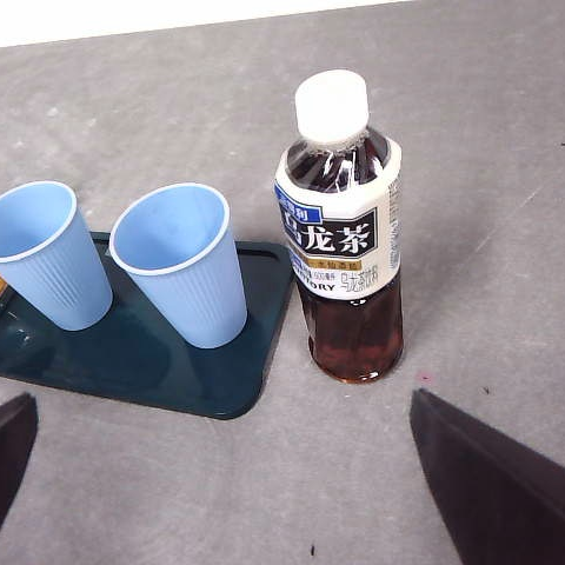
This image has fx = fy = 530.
Input: Which way is the dark bottle, left or right of the gripper jaws?
[A] left [B] right
Output: B
Input: How far across, left or right, is the tray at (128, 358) from the jaws?
[A] right: 3.0 inches [B] left: 3.0 inches
Output: B
Input: Along the gripper's forward direction, how far do the fingertips have left to the dark bottle?
[A] 7.7 inches [B] 5.3 inches
Output: B
Input: Is the tray still farther away than 5 inches along the line the tool tip is pointing?
[A] Yes [B] No
Output: A
Input: Figure out if the end effector must move up or down in its own image frame to point at the dark bottle.
[A] up [B] down
Output: A
